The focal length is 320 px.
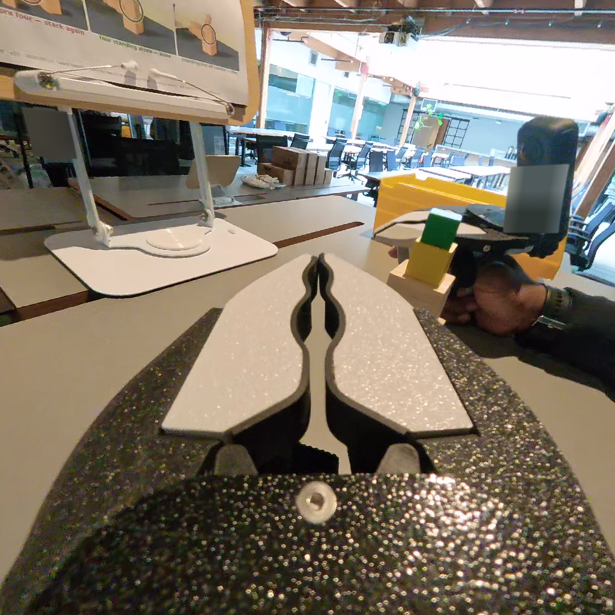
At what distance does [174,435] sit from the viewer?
0.218ft

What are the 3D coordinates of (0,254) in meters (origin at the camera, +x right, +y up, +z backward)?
(-0.300, 0.055, -0.326)

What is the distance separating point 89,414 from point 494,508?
215mm

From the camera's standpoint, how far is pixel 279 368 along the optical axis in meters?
0.079

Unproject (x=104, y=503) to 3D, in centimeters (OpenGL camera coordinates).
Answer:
(-3.3, -3.2, -5.7)

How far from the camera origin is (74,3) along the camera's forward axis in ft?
0.896

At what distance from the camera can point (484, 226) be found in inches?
10.87

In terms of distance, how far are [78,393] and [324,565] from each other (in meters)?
0.215

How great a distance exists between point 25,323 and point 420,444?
0.300m

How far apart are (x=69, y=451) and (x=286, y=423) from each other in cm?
16.6

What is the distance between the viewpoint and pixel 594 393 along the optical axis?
287 mm

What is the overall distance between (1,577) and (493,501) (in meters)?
0.181

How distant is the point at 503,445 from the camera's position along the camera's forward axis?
6.3cm

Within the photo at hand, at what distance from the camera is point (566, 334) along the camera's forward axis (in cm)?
30.2

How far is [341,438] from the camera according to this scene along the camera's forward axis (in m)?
0.078

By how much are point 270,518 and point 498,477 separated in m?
0.040

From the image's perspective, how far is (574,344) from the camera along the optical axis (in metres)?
0.302

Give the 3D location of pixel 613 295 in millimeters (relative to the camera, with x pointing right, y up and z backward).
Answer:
(506, 22, -506)
